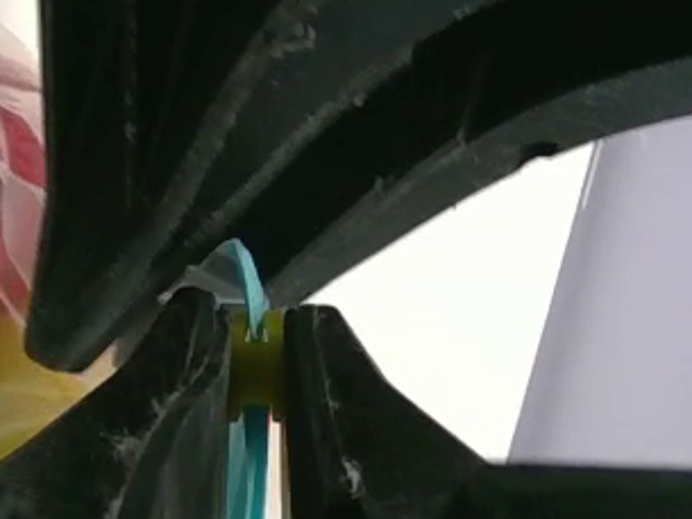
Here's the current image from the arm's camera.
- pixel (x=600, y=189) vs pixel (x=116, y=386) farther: pixel (x=600, y=189)
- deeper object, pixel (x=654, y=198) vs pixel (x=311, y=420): pixel (x=654, y=198)
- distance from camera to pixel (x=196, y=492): 3.5 inches
